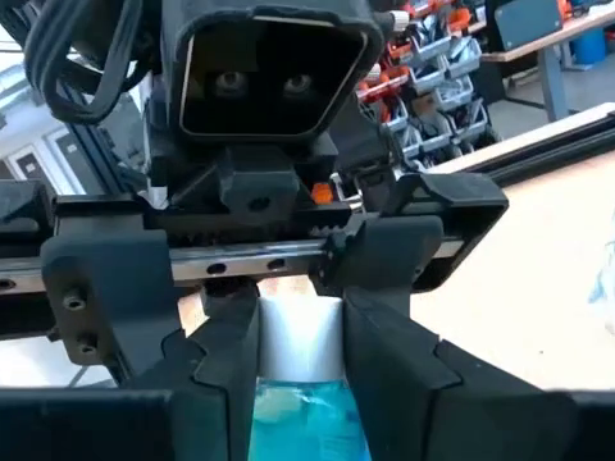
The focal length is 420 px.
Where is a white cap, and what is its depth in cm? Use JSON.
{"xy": [300, 319], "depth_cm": 9.5}
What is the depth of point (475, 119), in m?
2.02
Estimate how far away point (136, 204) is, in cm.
11.6
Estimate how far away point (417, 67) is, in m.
1.97
